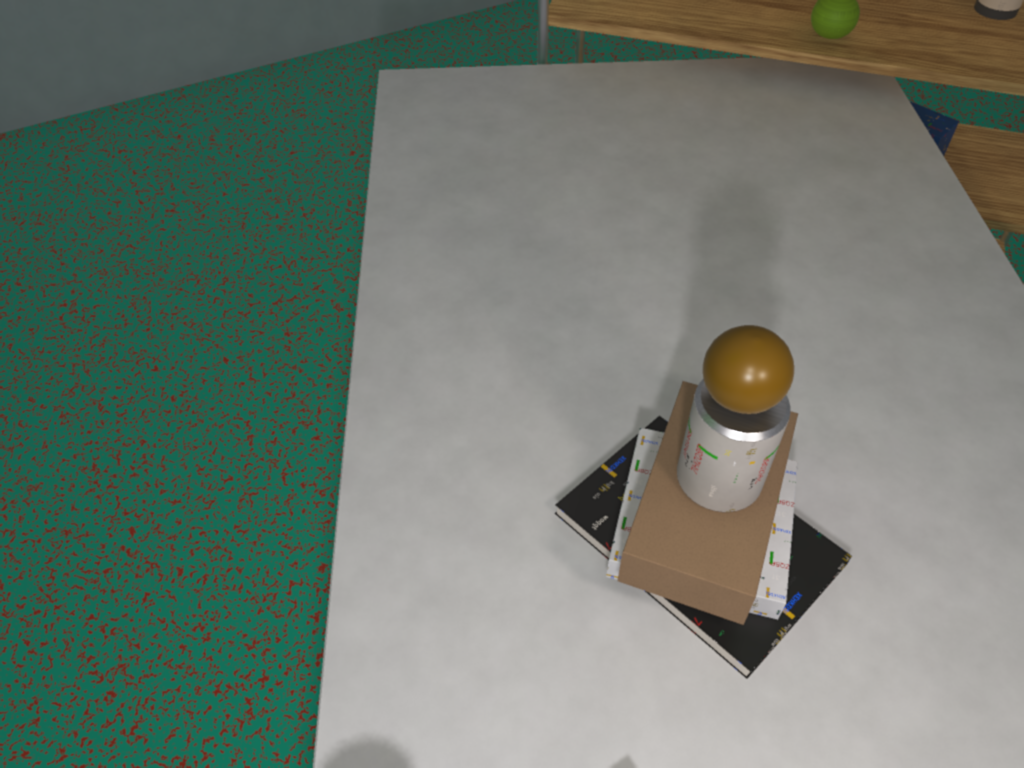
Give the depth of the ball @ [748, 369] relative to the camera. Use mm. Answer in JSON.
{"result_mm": 616}
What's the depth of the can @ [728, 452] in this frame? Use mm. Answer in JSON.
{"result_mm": 668}
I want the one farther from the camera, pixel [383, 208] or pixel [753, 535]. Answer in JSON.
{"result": "pixel [383, 208]"}
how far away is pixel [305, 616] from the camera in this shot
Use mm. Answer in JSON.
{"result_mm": 1500}
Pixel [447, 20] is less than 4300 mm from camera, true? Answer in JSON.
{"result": true}
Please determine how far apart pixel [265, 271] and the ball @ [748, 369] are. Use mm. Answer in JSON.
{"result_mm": 1661}
